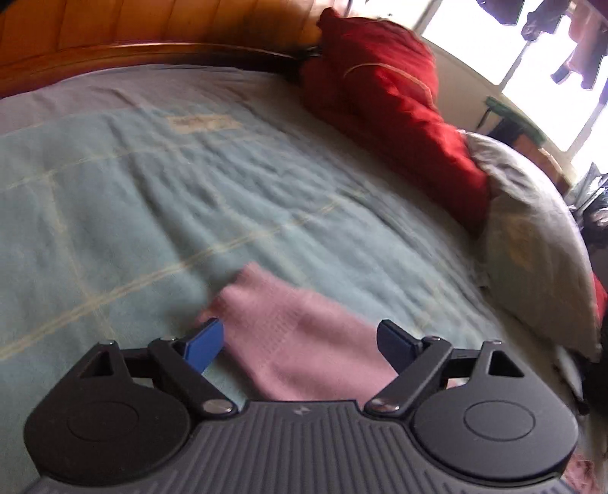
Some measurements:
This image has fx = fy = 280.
### How far into the scene is the surface at (247, 60), counting from the camera? Reply in plain English.
The camera is separated from the surface at (247, 60) by 666 mm.

### quick check: the surface at (94, 258) or the surface at (190, 151) closer to cam? Reply in plain English.
For the surface at (94, 258) versus the surface at (190, 151), closer to the camera is the surface at (94, 258).

### How far from the camera would you say the surface at (319, 394) is? Reply in plain English.
In this image, the depth of the surface at (319, 394) is roughly 160 mm.

### Depth reading at the surface at (185, 30)? Reply in plain English.
The camera depth at the surface at (185, 30) is 457 mm.

### Which of the surface at (491, 197) and the surface at (296, 380) is at the front, depth-wise? Reply in plain English.
Between the surface at (296, 380) and the surface at (491, 197), the nearer to the camera turns out to be the surface at (296, 380).

### How much distance lies between the surface at (319, 394) and the surface at (190, 151), point to point? Reply in plain English.
The estimated distance from the surface at (190, 151) to the surface at (319, 394) is 281 mm.

